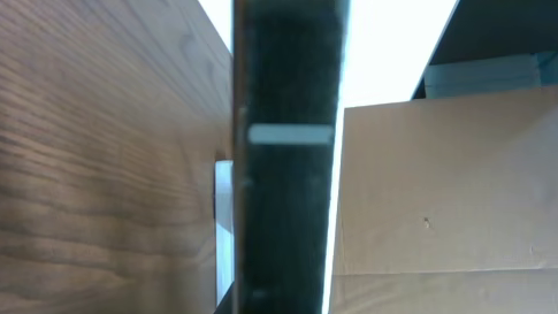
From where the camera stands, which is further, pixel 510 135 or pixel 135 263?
pixel 510 135

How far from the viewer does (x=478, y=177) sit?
2.809ft

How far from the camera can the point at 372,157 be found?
91.3 centimetres

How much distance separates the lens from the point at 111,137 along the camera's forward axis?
0.944 feet

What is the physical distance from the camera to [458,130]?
88.5 centimetres

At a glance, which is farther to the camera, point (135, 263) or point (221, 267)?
point (221, 267)

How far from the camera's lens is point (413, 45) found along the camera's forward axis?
0.70m

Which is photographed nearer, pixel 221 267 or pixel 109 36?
pixel 109 36

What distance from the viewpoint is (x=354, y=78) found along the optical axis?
0.82 m

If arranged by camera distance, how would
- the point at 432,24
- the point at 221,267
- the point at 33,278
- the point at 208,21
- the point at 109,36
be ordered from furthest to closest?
the point at 432,24
the point at 208,21
the point at 221,267
the point at 109,36
the point at 33,278

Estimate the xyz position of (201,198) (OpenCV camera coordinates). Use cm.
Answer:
(-9.7, 5.2, 46.9)

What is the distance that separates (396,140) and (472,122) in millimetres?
177

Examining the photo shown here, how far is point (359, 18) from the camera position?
61.1cm

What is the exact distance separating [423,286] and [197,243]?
616mm

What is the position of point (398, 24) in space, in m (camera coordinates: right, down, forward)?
(0.199, -0.220, 0.630)

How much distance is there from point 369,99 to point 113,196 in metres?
0.77

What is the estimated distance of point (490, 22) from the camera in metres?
1.09

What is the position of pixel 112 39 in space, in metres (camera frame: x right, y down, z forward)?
(-0.134, -0.094, 0.299)

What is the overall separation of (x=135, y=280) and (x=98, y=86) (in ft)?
0.52

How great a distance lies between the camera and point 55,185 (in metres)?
0.23

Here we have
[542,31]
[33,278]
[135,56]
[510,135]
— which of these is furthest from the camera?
[542,31]

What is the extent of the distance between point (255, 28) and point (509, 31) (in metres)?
1.31

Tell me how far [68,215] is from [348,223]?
0.74 meters
